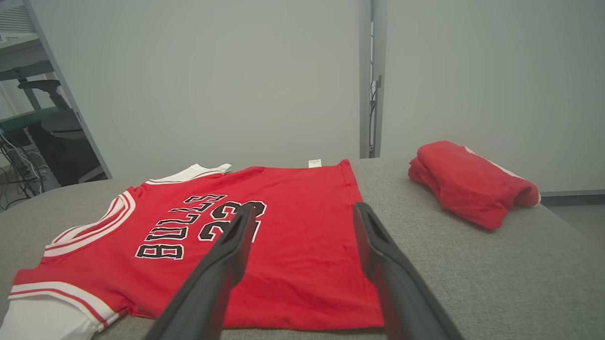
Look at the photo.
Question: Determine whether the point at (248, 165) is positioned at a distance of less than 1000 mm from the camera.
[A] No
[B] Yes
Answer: B

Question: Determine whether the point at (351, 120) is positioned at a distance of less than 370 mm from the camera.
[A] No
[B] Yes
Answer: A

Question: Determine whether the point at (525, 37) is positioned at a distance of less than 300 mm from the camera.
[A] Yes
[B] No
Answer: B

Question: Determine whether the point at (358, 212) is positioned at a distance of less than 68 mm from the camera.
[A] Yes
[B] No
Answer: B

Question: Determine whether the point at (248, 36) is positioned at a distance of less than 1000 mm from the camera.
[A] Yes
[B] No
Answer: A

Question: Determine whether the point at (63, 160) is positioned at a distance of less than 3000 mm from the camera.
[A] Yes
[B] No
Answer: A

